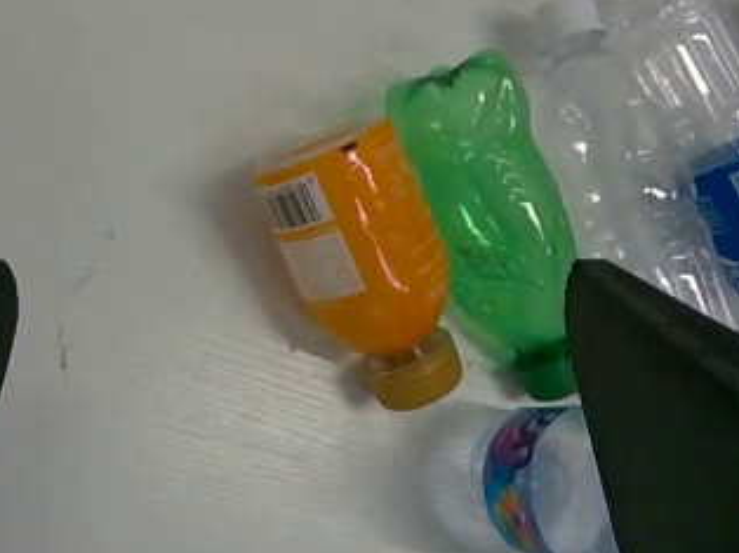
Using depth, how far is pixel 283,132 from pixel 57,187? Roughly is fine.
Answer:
10 cm
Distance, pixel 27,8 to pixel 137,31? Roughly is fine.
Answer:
5 cm
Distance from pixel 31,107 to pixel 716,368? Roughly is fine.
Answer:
34 cm
